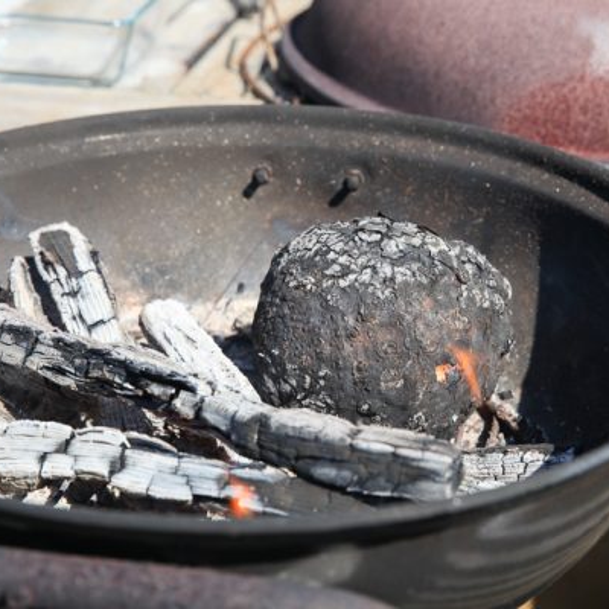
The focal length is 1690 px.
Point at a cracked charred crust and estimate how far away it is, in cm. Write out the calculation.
Pixel: (381, 325)
Opposite edges: (256, 318), (509, 328)
Size in the image = √((509 − 256)² + (328 − 318)²) = 253 px
True size ≈ 14.4 cm
Depth = focal length × true size ÷ size in the image = 1690 × 14.4 ÷ 253 = 96.2 cm
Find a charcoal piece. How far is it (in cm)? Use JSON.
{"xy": [221, 413], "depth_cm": 90.2}
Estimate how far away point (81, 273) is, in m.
1.042
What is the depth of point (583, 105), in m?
1.223
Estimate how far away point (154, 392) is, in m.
0.921
